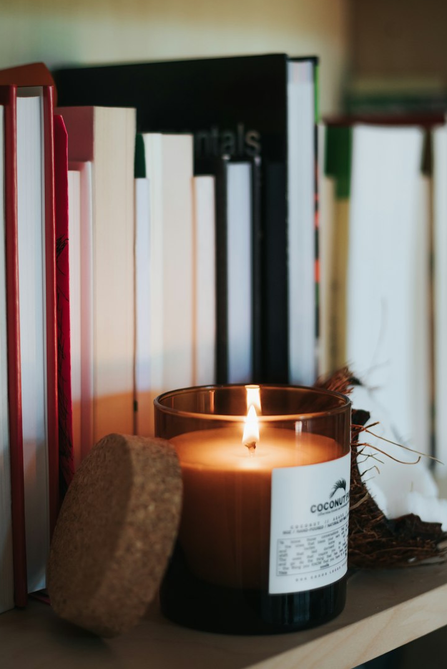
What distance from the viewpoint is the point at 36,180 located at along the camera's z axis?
509mm

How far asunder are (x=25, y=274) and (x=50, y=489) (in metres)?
0.12

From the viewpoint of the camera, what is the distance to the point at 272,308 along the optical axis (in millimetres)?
636

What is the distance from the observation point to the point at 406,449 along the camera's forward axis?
593mm

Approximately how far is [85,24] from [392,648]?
1.74ft

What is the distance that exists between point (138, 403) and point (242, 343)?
84 millimetres

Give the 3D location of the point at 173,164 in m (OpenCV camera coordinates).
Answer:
(-0.03, -0.11, 0.59)

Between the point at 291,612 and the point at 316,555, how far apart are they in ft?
0.10

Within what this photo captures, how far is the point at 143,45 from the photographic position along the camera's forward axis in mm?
807

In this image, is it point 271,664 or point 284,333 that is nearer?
point 271,664

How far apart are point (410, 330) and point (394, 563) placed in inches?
10.9

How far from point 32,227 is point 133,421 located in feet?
0.49

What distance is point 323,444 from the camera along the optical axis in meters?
0.49

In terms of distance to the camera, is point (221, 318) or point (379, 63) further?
point (379, 63)

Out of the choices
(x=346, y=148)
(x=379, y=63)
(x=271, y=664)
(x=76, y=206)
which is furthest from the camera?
(x=379, y=63)

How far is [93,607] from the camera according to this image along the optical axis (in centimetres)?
45

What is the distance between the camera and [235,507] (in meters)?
0.48

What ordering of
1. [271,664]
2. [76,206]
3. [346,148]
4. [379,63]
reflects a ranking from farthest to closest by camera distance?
[379,63] → [346,148] → [76,206] → [271,664]

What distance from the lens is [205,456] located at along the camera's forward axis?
490 mm

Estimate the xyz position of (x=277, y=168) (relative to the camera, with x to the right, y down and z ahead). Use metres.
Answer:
(0.04, -0.11, 0.62)

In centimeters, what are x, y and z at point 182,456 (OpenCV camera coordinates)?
(-2, 6, 49)

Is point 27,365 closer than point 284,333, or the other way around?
point 27,365

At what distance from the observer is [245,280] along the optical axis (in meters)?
0.63
